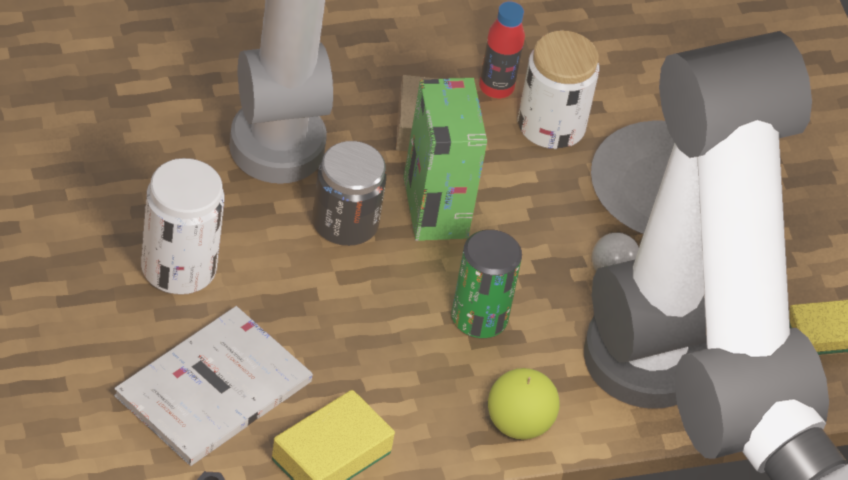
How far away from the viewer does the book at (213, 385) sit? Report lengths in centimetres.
372
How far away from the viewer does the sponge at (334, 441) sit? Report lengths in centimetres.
366
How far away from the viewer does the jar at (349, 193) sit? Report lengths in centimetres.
382
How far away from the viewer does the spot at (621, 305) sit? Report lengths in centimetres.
371
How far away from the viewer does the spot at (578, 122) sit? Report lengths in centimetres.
400
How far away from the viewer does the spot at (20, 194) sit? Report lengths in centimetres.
389
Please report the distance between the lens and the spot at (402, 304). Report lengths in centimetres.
385
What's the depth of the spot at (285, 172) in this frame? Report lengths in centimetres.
393
